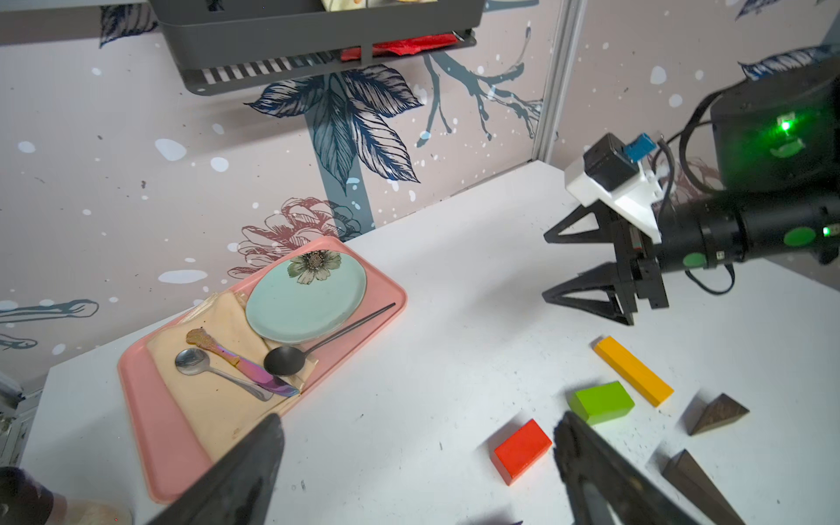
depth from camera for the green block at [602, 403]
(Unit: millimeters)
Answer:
350mm
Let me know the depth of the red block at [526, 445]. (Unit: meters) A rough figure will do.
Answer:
0.32m
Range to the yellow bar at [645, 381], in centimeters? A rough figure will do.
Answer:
38cm
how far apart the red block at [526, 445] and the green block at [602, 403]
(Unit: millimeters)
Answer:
108mm
